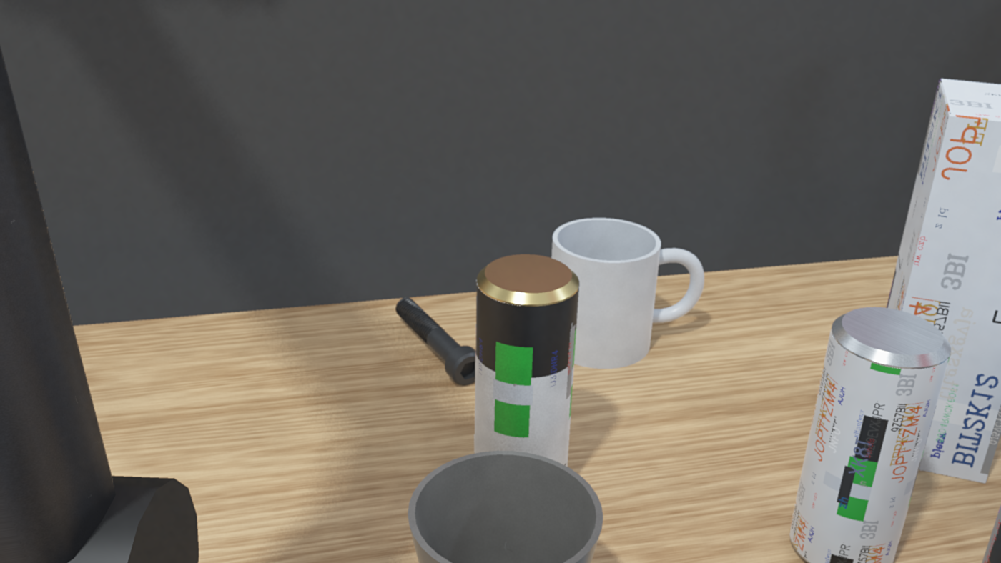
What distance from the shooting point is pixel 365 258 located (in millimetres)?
880

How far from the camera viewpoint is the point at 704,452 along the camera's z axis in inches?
22.97

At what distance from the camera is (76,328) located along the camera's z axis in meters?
0.699

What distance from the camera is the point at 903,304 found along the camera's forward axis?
1.749 feet

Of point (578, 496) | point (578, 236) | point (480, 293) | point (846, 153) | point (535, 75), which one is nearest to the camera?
point (578, 496)

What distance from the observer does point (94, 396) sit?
62.2 cm

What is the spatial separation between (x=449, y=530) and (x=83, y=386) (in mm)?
213

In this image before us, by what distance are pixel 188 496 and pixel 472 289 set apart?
0.586 metres

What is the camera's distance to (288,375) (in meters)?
0.649

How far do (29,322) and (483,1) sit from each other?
1.989ft

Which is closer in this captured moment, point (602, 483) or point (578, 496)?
point (578, 496)

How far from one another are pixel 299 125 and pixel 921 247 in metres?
0.506

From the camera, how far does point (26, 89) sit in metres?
0.751

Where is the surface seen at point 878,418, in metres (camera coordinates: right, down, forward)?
(0.174, 0.063, 0.443)

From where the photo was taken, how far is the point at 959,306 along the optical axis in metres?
0.522

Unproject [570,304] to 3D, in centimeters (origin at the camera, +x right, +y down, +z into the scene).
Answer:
(3.5, 1.2, 48.5)

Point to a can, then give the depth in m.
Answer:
[867,435], 0.448 m

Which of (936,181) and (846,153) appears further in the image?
(846,153)

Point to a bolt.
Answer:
[440,342]
